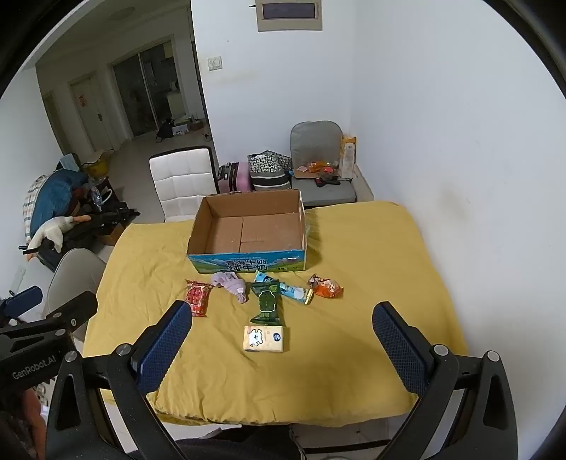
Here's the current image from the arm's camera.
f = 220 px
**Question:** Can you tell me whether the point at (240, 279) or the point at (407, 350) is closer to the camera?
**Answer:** The point at (407, 350).

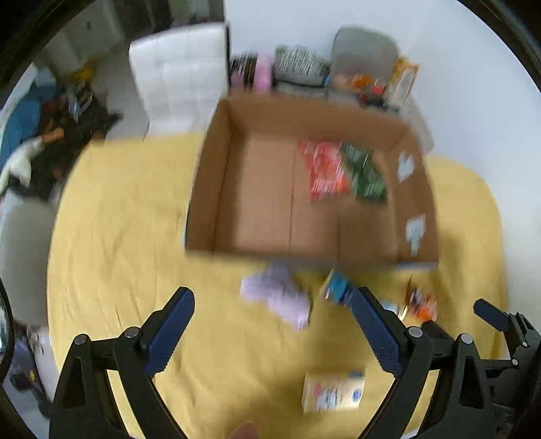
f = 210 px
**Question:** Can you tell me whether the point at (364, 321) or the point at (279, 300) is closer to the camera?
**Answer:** The point at (364, 321).

